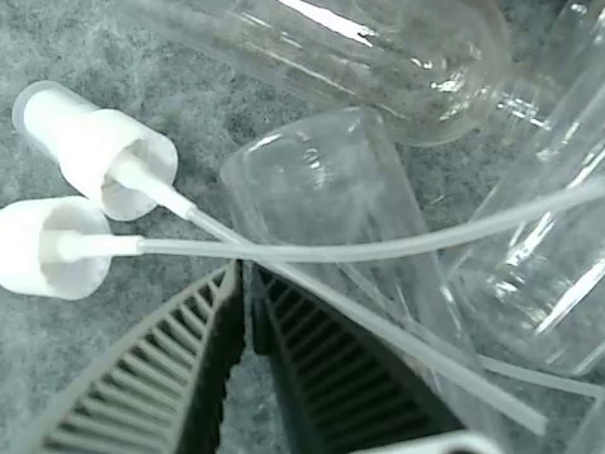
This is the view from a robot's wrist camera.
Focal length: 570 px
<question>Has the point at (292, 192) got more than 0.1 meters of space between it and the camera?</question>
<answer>Yes.</answer>
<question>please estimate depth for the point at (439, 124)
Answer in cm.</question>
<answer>16.7 centimeters.</answer>
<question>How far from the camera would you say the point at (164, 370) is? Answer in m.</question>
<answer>0.093 meters.</answer>
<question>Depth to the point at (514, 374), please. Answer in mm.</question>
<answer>155 millimeters.</answer>
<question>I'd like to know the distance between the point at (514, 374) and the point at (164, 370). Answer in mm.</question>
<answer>101 millimeters.</answer>
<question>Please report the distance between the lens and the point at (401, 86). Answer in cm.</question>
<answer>16.5 centimeters.</answer>
